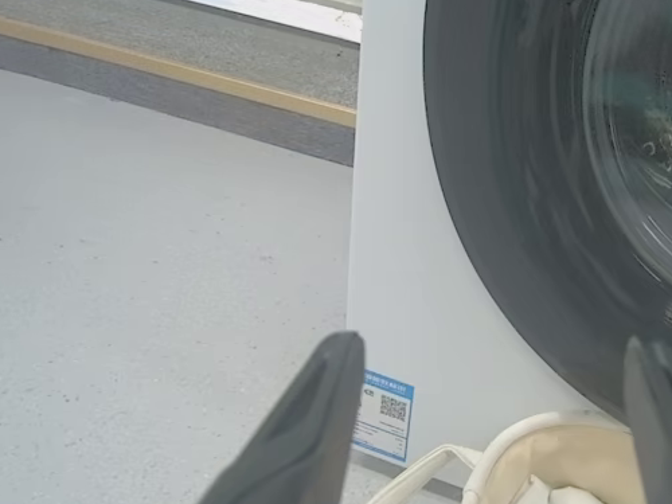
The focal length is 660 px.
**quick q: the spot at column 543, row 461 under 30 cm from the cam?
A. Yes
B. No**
B

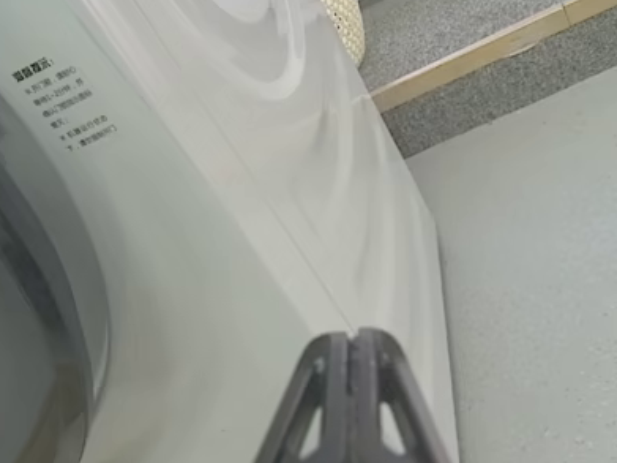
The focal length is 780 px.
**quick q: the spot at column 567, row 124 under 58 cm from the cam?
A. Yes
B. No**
B

